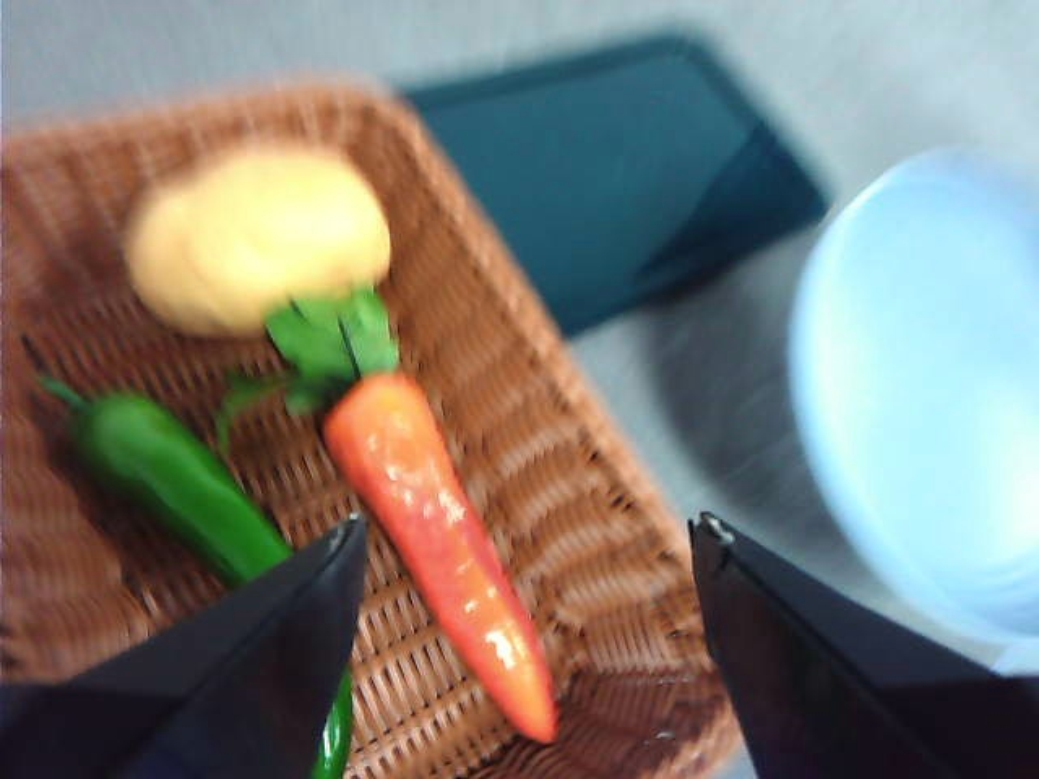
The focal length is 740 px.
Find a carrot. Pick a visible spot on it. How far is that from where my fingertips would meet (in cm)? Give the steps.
Where the fingertips would meet: at (531, 539), depth ≈ 13.3 cm
Carrot: at (432, 528), depth ≈ 25.8 cm
Forward = object depth - fingertip depth = 25.8 - 13.3 = 12.5 cm
Right of the fingertips ≈ -3.5 cm
Down from the fingertips ≈ 2.1 cm
Total distance = sqrt(forward^2 + right^2 + down^2) = sqrt(12.5^2 + (-3.5)^2 + 2.1^2) = 13.1 cm
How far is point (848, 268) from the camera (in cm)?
36.0
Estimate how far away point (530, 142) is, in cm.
40.5
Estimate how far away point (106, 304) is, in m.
0.288
